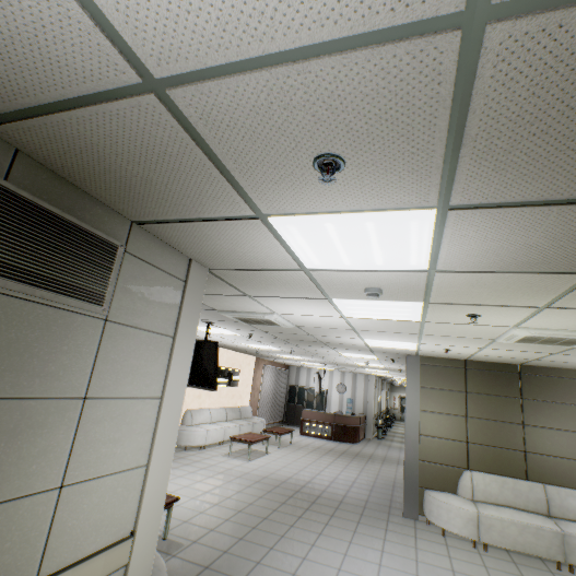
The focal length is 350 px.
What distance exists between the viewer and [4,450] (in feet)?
5.66

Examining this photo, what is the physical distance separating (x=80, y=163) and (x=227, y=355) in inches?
507

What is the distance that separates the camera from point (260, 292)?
4002 mm

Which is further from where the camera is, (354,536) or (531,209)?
(354,536)

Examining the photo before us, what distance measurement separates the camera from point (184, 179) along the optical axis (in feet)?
5.88

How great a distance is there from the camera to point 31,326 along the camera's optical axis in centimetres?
182

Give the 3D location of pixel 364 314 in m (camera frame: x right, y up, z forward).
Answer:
(0.97, -0.33, 4.48)

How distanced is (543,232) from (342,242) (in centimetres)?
110

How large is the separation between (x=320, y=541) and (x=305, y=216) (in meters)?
5.76

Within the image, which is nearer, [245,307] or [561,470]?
[245,307]

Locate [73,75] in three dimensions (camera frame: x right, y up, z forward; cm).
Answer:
(-76, 75, 120)

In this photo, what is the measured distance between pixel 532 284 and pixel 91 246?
10.3ft

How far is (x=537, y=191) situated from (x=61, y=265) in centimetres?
242

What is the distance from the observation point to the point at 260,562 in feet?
15.8

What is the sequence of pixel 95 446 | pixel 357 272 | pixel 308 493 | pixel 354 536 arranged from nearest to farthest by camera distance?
pixel 95 446, pixel 357 272, pixel 354 536, pixel 308 493

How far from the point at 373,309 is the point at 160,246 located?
256cm

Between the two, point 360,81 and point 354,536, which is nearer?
point 360,81

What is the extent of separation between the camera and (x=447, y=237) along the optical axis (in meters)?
2.10

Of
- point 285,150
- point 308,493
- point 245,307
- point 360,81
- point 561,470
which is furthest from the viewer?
point 308,493

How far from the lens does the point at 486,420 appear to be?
740cm

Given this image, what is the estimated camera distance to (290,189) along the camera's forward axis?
1.77m

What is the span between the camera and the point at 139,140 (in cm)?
151

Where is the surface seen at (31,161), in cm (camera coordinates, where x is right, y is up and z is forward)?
(-134, 66, 177)
